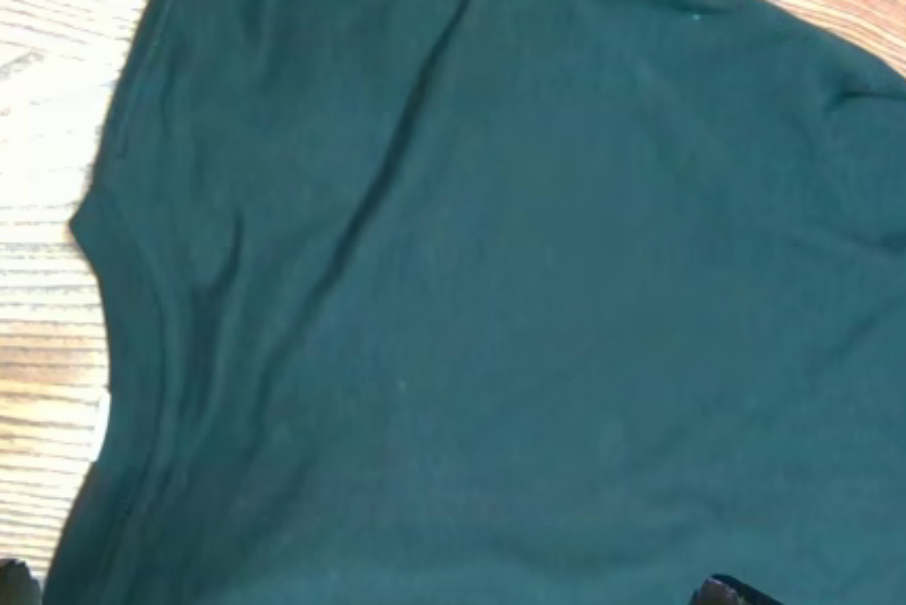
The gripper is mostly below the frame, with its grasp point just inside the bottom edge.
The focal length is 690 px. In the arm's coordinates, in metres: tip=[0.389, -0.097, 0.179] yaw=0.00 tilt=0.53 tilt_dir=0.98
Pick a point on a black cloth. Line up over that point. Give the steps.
Black cloth: at (534, 357)
Spot straight below the gripper: (216, 432)
Error right in the image ≈ 0.143 m
Error up in the image ≈ 0.031 m
Image right, in the arm's axes = (cos(yaw), sin(yaw)) = (cos(0.00), sin(0.00)) = (1.000, 0.000)
Image up, in the arm's axes = (-sin(yaw), cos(yaw)) = (0.000, 1.000)
Move = error right × image right + error up × image up = 0.143 × (1.000, 0.000) + 0.031 × (0.000, 1.000) = (0.143, 0.031) m
Goal = tip + move = (0.389, -0.097) + (0.143, 0.031) = (0.532, -0.066) m
Distance to move = √(0.143² + 0.031²) = 0.146 m
Already lined up (within 0.02 m)? 0.146 ≥ 0.02, so no
